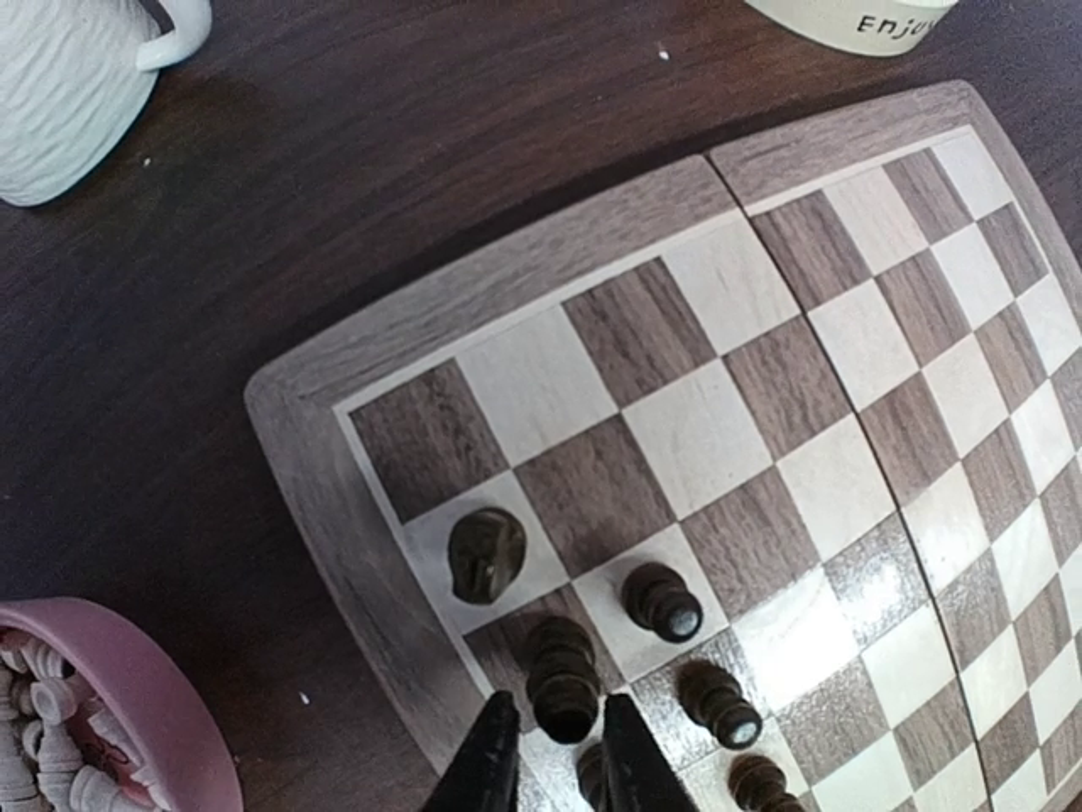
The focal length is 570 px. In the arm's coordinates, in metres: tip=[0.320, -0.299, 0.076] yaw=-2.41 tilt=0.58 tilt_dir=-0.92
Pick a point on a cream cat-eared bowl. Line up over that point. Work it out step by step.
Cream cat-eared bowl: pixel (857, 26)
Where the gripper would land: (561, 712)
Offset right in the picture ≈ 0.120 m
Offset up in the picture ≈ 0.222 m
Picture right, in the arm's axes = (cos(yaw), sin(yaw)) = (cos(-2.41), sin(-2.41)) = (-0.744, -0.668)
Picture up, in the arm's axes = (-sin(yaw), cos(yaw)) = (0.668, -0.744)
Move = offset right × picture right + offset up × picture up = 0.120 × (-0.744, -0.668) + 0.222 × (0.668, -0.744) = (0.059, -0.245) m
Goal = tip + move = (0.320, -0.299) + (0.059, -0.245) = (0.379, -0.544) m
Distance to move = √(0.059² + (-0.245)²) = 0.252 m
Lined up to begin with (within 0.02 m)? 0.252 ≥ 0.02, so no
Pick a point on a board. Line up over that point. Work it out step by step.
Board: pixel (775, 371)
Where the gripper would land: (561, 712)
Offset right in the picture ≈ 0.057 m
Offset up in the picture ≈ 0.072 m
Picture right, in the arm's axes = (cos(yaw), sin(yaw)) = (cos(-2.41), sin(-2.41)) = (-0.744, -0.668)
Picture up, in the arm's axes = (-sin(yaw), cos(yaw)) = (0.668, -0.744)
Move = offset right × picture right + offset up × picture up = 0.057 × (-0.744, -0.668) + 0.072 × (0.668, -0.744) = (0.006, -0.092) m
Goal = tip + move = (0.320, -0.299) + (0.006, -0.092) = (0.326, -0.391) m
Distance to move = √(0.006² + (-0.092)²) = 0.092 m
Lined up to begin with (within 0.02 m)? 0.092 ≥ 0.02, so no
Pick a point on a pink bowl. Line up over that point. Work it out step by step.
Pink bowl: pixel (132, 675)
Where the gripper would land: (561, 712)
Offset right in the picture ≈ -0.123 m
Offset up in the picture ≈ -0.017 m, ignoring height (the point only appears above the landing spot because of the viewpoint)
Picture right, in the arm's axes = (cos(yaw), sin(yaw)) = (cos(-2.41), sin(-2.41)) = (-0.744, -0.668)
Picture up, in the arm's axes = (-sin(yaw), cos(yaw)) = (0.668, -0.744)
Move = offset right × picture right + offset up × picture up = -0.123 × (-0.744, -0.668) + (-0.017) × (0.668, -0.744) = (0.080, 0.095) m
Goal = tip + move = (0.320, -0.299) + (0.080, 0.095) = (0.400, -0.204) m
Distance to move = √(0.080² + 0.095²) = 0.124 m
Lined up to begin with (within 0.02 m)? 0.124 ≥ 0.02, so no
